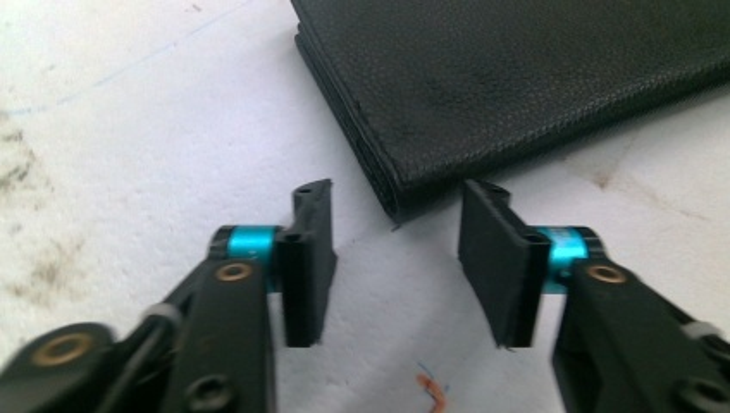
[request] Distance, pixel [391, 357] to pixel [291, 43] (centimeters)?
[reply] 12.3 centimeters.
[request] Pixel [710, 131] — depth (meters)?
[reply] 0.142 meters.
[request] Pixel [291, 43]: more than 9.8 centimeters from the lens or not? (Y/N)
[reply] Y.
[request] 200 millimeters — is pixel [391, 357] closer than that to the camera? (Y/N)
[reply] Y.
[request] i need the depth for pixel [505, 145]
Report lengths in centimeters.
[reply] 9.8 centimeters.
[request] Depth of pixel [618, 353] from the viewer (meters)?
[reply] 0.052 meters.
